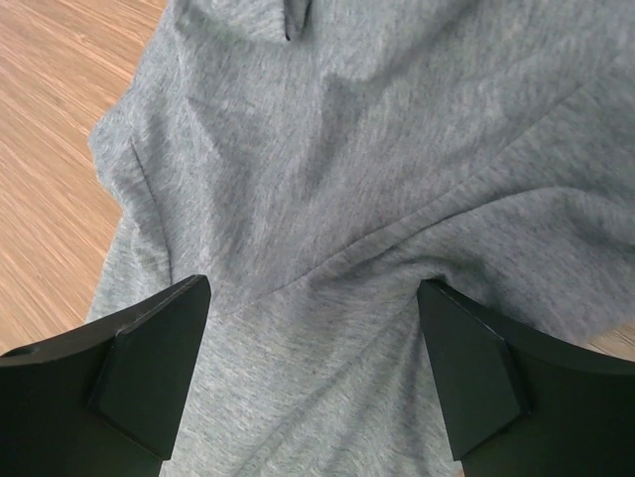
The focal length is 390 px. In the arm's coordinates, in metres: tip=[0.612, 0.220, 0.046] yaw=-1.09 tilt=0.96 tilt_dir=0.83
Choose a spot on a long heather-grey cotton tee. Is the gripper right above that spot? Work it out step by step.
Long heather-grey cotton tee: at (322, 156)
Spot straight below the gripper: (316, 284)
Error right in the image ≈ 0.002 m
Error up in the image ≈ 0.051 m
Image right, in the arm's axes = (cos(yaw), sin(yaw)) = (cos(-1.09), sin(-1.09)) = (0.462, -0.887)
Image up, in the arm's axes = (-sin(yaw), cos(yaw)) = (0.887, 0.462)
Move = error right × image right + error up × image up = 0.002 × (0.462, -0.887) + 0.051 × (0.887, 0.462) = (0.046, 0.022) m
Target = tip + move = (0.612, 0.220) + (0.046, 0.022) = (0.658, 0.242) m
Distance to move = √(0.046² + 0.022²) = 0.051 m
Lined up (within 0.02 m)? 0.051 ≥ 0.02, so no
